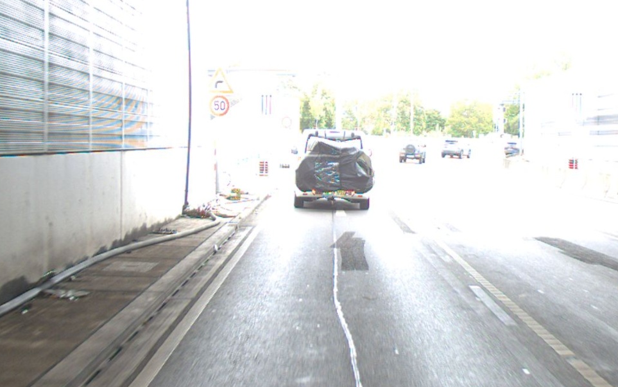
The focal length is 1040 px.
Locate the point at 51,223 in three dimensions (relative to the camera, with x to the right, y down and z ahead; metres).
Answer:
(-2.69, 0.29, 11.16)

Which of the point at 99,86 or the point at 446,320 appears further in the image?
the point at 99,86

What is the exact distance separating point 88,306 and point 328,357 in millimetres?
3004

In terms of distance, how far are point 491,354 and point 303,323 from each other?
6.46ft

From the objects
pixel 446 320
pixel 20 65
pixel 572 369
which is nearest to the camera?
pixel 572 369

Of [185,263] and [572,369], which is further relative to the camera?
[185,263]

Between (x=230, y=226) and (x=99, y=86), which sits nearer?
(x=99, y=86)

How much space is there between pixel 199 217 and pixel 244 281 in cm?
867

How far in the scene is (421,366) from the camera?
24.3 ft

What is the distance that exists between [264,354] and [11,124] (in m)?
3.59

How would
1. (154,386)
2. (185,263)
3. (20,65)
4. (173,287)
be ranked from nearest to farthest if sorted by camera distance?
(154,386)
(20,65)
(173,287)
(185,263)

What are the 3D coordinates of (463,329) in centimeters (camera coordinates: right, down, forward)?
(133, 111, 887)

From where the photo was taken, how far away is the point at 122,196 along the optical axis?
14.8 m

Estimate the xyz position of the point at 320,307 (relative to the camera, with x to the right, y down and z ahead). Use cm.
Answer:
(12, 105, 1007)

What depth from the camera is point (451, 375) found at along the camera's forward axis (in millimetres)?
7097

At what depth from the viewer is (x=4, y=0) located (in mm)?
9546

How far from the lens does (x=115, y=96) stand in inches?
562

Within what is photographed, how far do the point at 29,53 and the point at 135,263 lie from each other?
11.6ft

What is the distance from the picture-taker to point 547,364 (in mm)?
7521

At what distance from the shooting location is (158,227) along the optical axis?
17738mm

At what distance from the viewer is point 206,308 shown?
32.7ft

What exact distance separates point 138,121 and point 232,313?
6964 mm

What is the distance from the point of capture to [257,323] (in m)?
9.18
